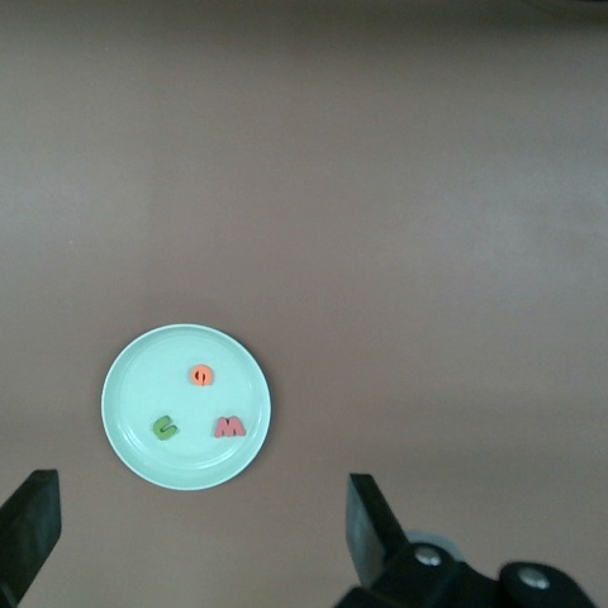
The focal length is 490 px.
Query: Would moving the gripper 20 centimeters in its pointing direction leave it still before the blue plate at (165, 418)? True or false?
Result: True.
Query: In this picture, the blue plate is left of the gripper or right?
Result: Left.
